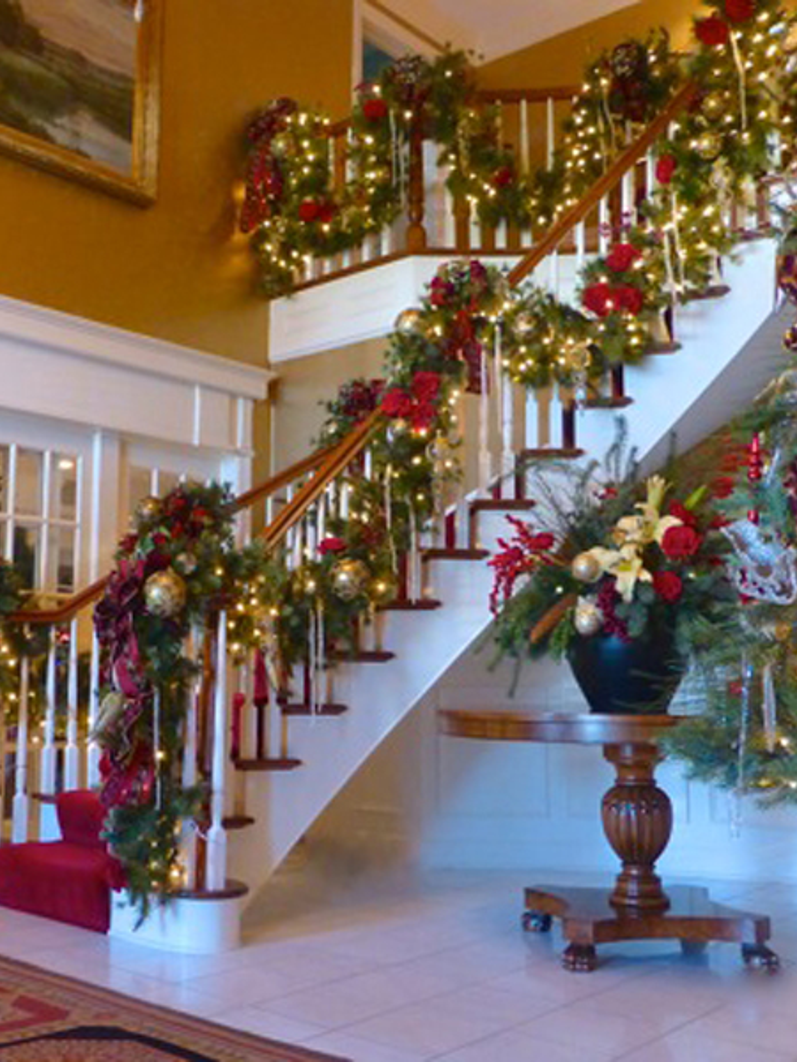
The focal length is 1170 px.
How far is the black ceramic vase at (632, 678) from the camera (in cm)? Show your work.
Edges: (569, 666), (683, 666)
Actual size ≈ 35.7 cm
Size in the image = 683 - 569 = 114 px
Depth = focal length · actual size / size in the image = 1170 · 35.7 / 114 = 366.4 cm
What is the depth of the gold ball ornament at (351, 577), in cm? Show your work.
Edges: (349, 558), (349, 600)
Actual size ≈ 14.4 cm
Size in the image = 600 - 558 = 42 px
Depth = focal length · actual size / size in the image = 1170 · 14.4 / 42 = 401.1 cm
